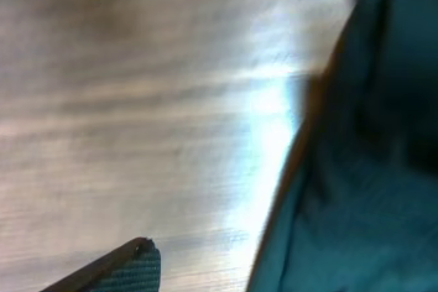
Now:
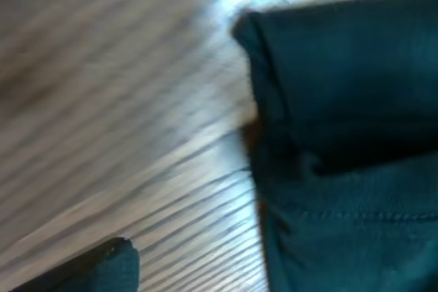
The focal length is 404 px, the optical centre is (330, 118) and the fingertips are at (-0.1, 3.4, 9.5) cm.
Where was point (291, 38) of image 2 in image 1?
[416, 11]
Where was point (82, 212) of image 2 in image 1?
[126, 90]
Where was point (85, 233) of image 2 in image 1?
[122, 110]
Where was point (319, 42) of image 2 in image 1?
out of view
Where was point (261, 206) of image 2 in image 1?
[296, 159]
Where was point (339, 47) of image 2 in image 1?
out of view
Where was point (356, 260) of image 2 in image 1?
[371, 253]
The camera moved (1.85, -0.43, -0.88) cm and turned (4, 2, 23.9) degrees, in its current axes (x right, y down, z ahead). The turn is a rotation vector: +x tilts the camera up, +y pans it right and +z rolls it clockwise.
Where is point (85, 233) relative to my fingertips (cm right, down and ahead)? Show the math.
In image 1: (122, 110)
Lens distortion: small
With the camera's turn undone = (122, 110) rotated by (-4, -2, -23.9) degrees = (123, 228)
Parallax in x = 123 - 85 = 38 px
Pixels from centre = 123 - 330 = -207 px
Depth = (focal length · move right - pixels from centre · move ahead) / parallax = (404 · 1.85 - (-207) · (-0.88)) / 38 = (747.4 - 182.16) / 38 = 565.24 / 38 = 14.9 cm
Right of the camera = (x - centre x) · depth / focal length = (85 - 330) · 14.9 / 404 = -9.0 cm
Down from the camera = (y - centre y) · depth / focal length = (233 - 118) · 14.9 / 404 = 4.2 cm
From the fingertips = (right, down, depth) - fingertips = (-9.0, 4.2, 14.9) - (-0.1, 3.4, 9.5) = (-8.9, 0.8, 5.4) cm
Between the fingers? no
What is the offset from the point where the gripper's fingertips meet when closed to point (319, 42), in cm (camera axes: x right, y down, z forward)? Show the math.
In image 1: out of view, so can't triangulate
Estimated depth ≈ 13.7 cm
Right of the camera = (x - centre x) · depth / focal length = (319 - 330) · 13.7 / 404 = -0.4 cm
Down from the camera = (y - centre y) · depth / focal length = (42 - 118) · 13.7 / 404 = -2.6 cm
From the fingertips = (right, down, depth) - fingertips = (-0.4, -2.6, 13.7) - (-0.1, 3.4, 9.5) = (-0.3, -6.0, 4.2) cm
Between the fingers? no
